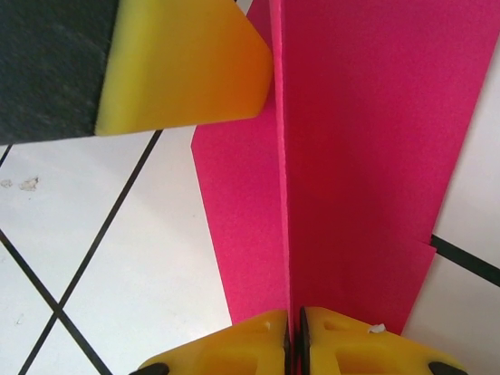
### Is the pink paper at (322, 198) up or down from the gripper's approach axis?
up

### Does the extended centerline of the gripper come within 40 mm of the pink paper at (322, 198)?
Yes.

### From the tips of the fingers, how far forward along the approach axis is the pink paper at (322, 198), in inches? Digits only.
1.1

